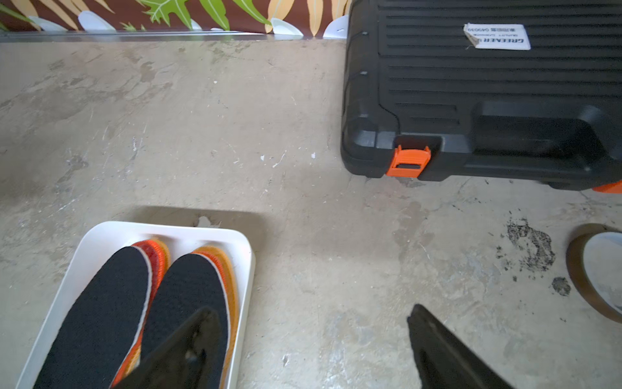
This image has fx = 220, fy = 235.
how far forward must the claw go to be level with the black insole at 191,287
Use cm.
9.5 cm
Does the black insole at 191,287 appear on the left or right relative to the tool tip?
left
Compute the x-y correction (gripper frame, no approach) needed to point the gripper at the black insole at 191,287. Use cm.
left: 12.1 cm, down: 9.0 cm
